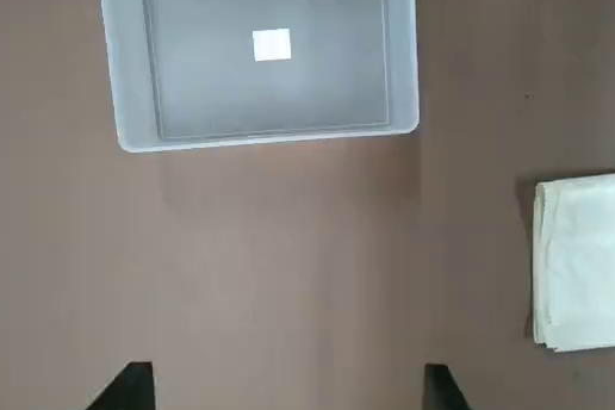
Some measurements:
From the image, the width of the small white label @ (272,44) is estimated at 4.5 cm.
